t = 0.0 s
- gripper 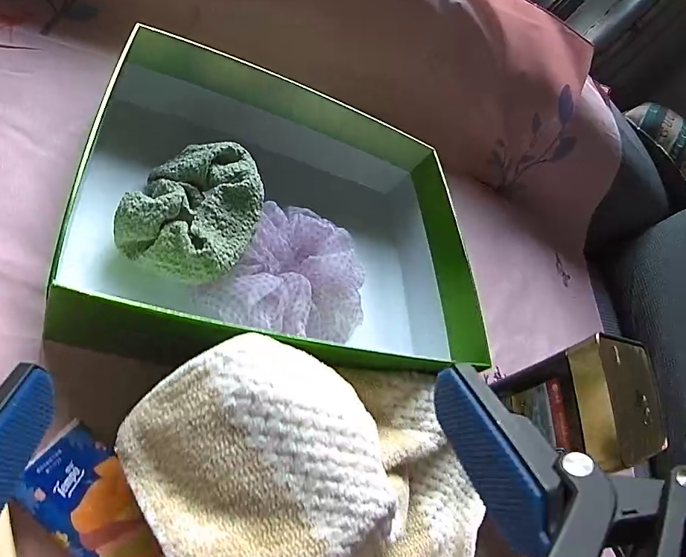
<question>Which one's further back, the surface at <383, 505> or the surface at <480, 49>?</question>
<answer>the surface at <480, 49></answer>
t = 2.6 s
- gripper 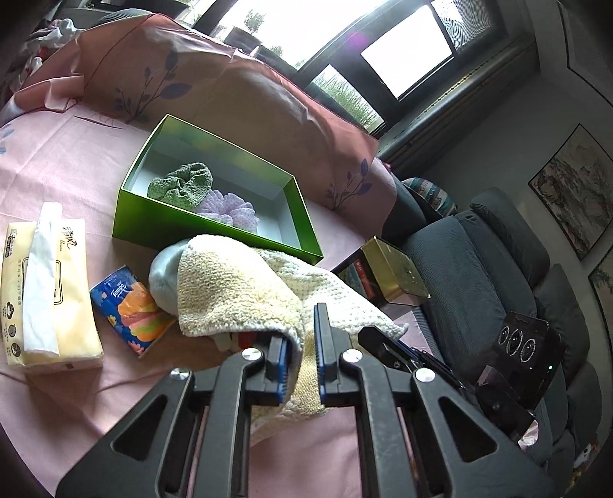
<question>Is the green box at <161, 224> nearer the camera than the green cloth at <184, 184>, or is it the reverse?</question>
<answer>the green box</answer>
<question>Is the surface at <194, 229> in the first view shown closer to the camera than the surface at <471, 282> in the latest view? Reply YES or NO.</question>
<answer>YES</answer>
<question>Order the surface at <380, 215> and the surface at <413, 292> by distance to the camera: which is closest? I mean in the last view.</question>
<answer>the surface at <413, 292></answer>
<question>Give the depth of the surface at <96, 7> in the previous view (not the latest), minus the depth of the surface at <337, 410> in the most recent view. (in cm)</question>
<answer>7.3 centimetres</answer>
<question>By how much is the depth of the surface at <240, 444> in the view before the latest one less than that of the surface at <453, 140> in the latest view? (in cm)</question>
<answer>104.0 centimetres</answer>
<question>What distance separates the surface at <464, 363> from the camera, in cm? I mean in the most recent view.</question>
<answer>64.5 centimetres</answer>
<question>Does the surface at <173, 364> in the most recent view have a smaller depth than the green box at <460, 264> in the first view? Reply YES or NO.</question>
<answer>YES</answer>
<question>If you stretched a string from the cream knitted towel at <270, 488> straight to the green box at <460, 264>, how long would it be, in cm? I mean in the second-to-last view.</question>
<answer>23.4 centimetres</answer>
